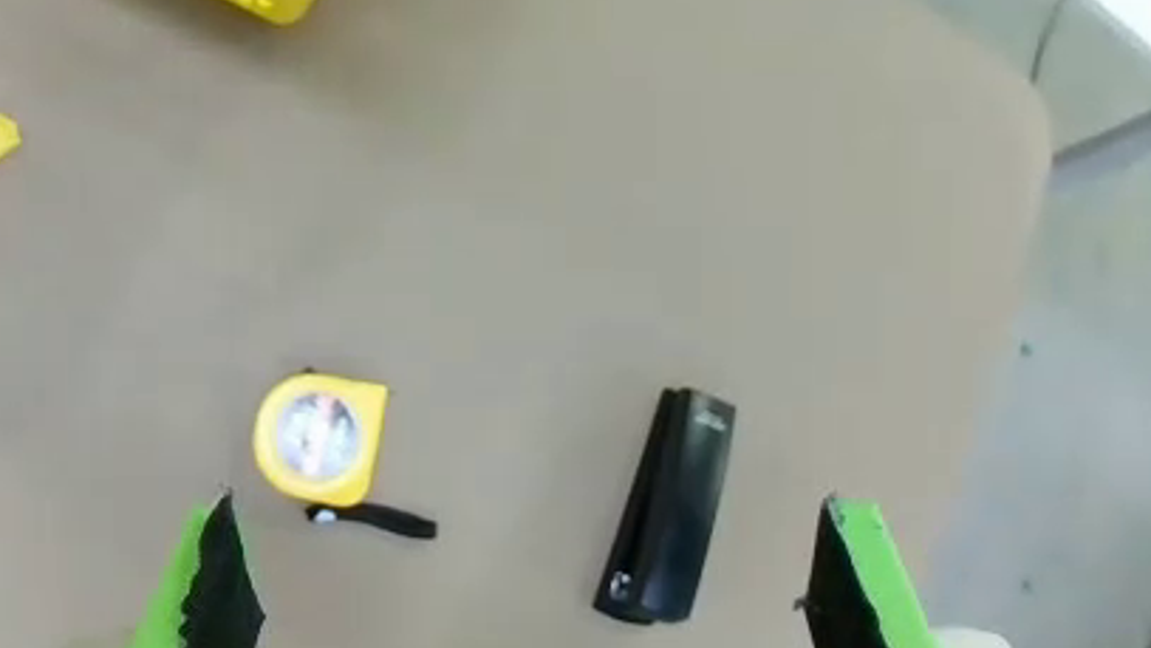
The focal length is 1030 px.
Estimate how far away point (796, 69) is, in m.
0.585
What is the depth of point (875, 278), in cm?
56.8
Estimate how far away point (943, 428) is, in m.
0.557
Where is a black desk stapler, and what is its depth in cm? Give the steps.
Location: (663, 541)
Edges: (636, 622), (710, 396)
Size in the image = √((710 - 636)² + (622 - 396)²) = 238 px
Physical size ≈ 11.5 cm
Depth = focal length × physical size / size in the image = 1030 × 11.5 / 238 = 49.8 cm
